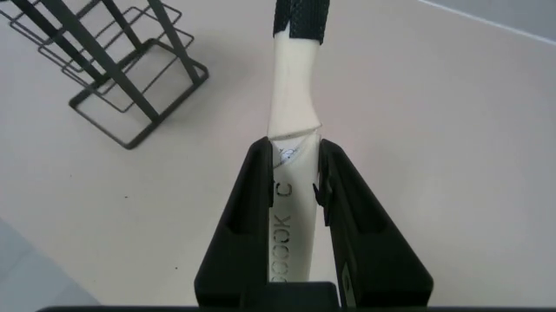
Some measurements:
In terms of distance to the camera, between the surface at (142, 278) and the surface at (176, 76) the larger belongs to the surface at (176, 76).
Measured in 3D, the distance from the surface at (27, 133) to the surface at (137, 138) is 0.135 m.
The vector from the surface at (235, 13) to the surface at (537, 152) has a length of 0.395 m.
The surface at (537, 152) appears at a camera distance of 0.292 m.
